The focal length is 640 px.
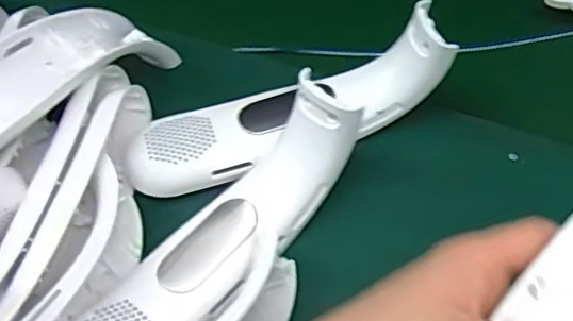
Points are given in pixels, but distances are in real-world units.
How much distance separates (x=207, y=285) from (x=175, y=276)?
18 mm

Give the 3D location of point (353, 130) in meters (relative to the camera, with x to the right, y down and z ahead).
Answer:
(0.036, -0.016, 0.343)

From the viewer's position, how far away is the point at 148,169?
387 millimetres

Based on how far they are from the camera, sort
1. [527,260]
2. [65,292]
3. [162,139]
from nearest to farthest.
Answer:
[527,260]
[65,292]
[162,139]

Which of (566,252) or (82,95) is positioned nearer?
(566,252)

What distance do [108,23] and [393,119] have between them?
0.640 ft

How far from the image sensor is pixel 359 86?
15.61 inches

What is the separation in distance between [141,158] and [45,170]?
50 millimetres

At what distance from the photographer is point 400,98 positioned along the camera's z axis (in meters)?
0.377

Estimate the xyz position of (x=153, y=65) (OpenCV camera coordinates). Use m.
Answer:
(-0.086, -0.064, 0.441)

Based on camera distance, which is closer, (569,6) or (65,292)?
(65,292)

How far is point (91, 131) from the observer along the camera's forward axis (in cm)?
37.0

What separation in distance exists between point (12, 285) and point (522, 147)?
0.281 meters

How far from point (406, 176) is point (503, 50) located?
0.428ft

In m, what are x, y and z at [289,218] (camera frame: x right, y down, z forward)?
(0.003, 0.032, 0.357)

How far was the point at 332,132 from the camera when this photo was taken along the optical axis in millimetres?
345

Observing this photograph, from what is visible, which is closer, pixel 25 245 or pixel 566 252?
pixel 566 252

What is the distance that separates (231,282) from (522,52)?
25.9 cm

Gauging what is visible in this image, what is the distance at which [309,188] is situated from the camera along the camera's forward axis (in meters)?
0.357

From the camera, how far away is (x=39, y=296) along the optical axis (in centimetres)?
32.5

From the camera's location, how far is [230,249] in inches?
13.80

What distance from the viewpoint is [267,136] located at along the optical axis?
0.383 m

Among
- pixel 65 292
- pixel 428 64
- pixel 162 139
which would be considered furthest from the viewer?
pixel 162 139
